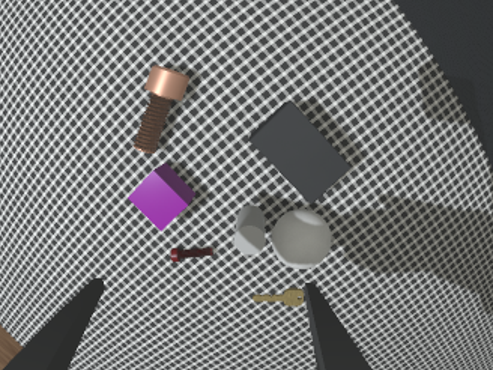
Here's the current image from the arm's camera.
### Looking at the wrist feed, should the fingers be moved up or down to point at the key? Return JSON.
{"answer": "down"}

### what move, relative to the hand itself, reaches the box seen at <299, 151>
[cm] Return JSON. Positive means right and down and forward.
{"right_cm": 5.2, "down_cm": -2.4, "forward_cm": 10.6}

### Camera distance of the block seen at <161, 196> in cm? Return JSON.
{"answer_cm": 23.5}

### Is the bolt seen at <160, 106> rightward of where the gripper currently is? Return JSON.
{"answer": false}

### Along the tool's pointing axis, how far past the tip is the bolt seen at <160, 106> in cm? Return JSON.
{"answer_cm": 14.2}

### Should you shift left or right to be lined up with the ball? Return JSON.
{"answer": "right"}

